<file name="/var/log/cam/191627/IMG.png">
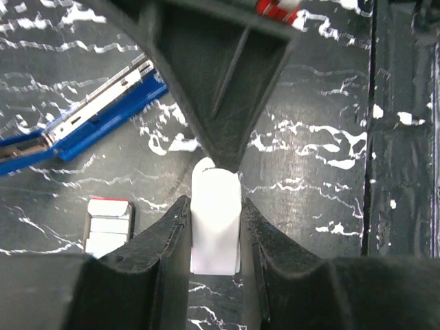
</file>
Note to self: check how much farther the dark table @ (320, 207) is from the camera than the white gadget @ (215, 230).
15.6cm
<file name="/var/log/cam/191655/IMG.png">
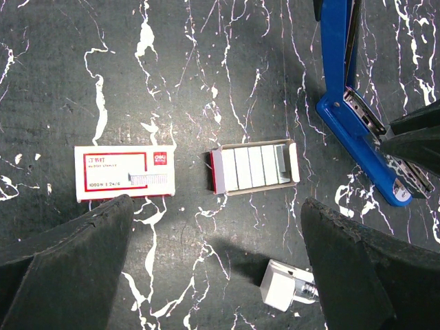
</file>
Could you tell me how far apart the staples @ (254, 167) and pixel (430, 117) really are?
14.9cm
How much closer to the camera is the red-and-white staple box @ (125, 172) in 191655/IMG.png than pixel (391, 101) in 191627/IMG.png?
9.1cm
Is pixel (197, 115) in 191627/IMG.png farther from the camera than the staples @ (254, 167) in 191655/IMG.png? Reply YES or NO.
NO
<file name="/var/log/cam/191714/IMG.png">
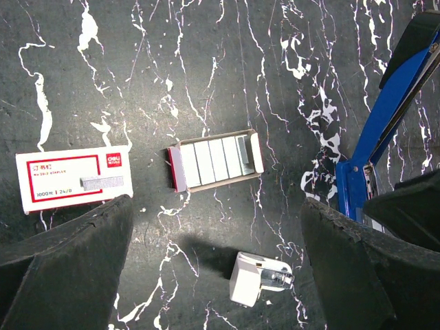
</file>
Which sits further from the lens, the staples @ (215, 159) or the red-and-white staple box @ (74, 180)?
the staples
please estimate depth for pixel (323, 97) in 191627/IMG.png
30.3cm
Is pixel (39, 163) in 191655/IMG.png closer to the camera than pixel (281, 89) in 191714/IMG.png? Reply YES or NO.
YES
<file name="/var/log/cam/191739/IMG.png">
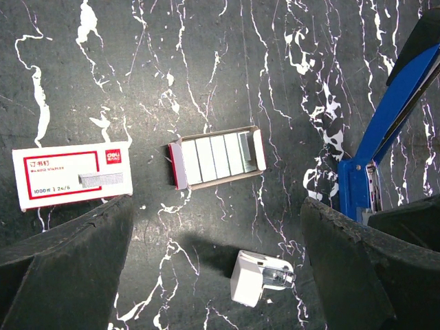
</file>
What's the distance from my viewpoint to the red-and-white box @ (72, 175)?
19.3cm
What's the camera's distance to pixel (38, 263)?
7.3cm
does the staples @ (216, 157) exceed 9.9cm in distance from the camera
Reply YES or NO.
YES
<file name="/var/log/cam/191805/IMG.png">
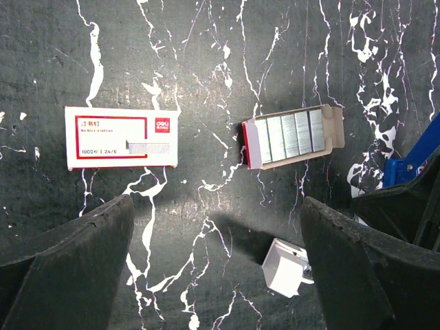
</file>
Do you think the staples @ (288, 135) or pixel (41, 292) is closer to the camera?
pixel (41, 292)
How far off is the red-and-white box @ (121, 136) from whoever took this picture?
18.9cm
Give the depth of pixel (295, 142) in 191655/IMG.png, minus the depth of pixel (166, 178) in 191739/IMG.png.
4.5cm
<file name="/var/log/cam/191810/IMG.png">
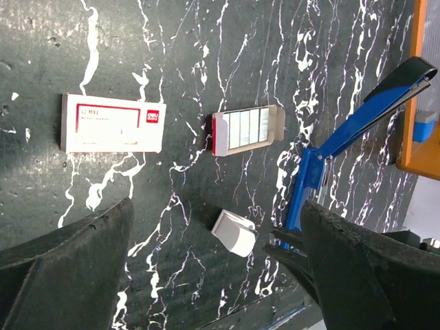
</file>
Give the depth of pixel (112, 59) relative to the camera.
20.6cm
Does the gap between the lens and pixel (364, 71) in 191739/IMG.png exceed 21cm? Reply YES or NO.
YES
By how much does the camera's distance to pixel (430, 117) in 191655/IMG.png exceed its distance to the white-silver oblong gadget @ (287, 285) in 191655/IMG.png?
4.3cm
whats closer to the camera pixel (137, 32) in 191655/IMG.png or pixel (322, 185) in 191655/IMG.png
pixel (137, 32) in 191655/IMG.png
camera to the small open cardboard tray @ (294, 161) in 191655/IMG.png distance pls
26.1cm
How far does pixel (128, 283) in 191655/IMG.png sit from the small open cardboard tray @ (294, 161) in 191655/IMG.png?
16.8cm
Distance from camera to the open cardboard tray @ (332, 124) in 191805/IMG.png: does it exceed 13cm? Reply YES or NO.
YES
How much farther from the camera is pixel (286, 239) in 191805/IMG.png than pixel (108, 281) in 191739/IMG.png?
14.4cm
